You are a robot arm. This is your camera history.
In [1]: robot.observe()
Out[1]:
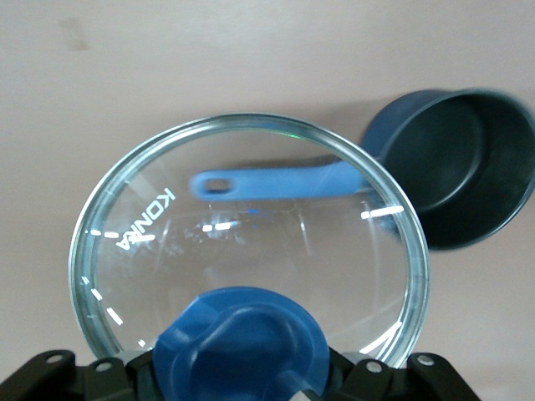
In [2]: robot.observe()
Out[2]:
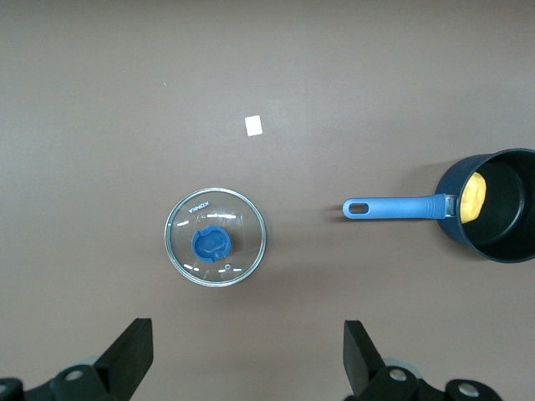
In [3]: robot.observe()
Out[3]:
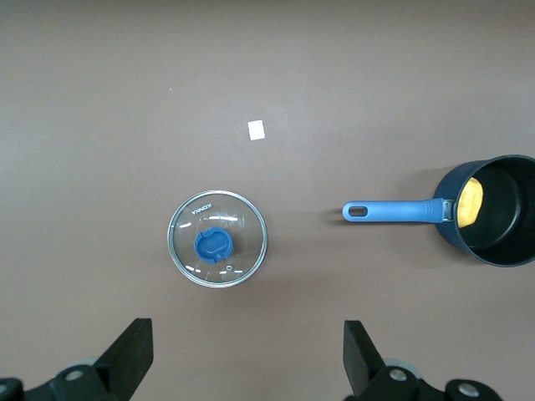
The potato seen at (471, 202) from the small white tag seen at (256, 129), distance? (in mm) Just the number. 372
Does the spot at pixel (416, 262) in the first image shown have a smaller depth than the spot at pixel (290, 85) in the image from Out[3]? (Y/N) Y
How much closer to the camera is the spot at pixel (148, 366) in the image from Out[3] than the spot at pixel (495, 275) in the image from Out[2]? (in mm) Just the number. 418
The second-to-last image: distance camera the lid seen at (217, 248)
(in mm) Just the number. 505
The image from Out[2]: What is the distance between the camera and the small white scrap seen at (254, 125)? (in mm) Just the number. 538
